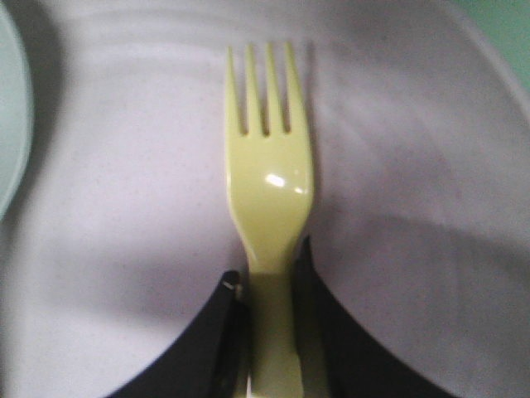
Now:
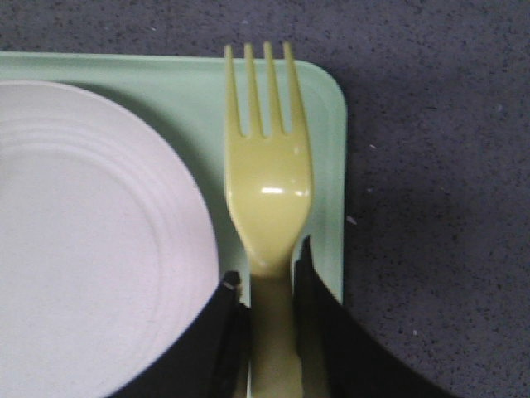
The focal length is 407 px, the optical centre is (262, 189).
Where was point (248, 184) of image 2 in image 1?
moved
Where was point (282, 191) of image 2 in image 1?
moved
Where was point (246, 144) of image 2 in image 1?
moved
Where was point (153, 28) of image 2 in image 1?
out of view
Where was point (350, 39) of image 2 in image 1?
out of view
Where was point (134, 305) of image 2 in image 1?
hidden
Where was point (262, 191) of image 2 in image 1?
moved
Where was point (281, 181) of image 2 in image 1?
moved
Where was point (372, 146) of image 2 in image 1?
out of view
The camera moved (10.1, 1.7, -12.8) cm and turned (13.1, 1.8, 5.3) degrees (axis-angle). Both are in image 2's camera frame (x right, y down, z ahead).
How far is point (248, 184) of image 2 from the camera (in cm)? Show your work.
In image 1: it moved, so can't triangulate
Depth ≈ 11.6 cm
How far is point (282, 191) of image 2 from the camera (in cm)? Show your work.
In image 1: it moved, so can't triangulate
Depth ≈ 11.6 cm
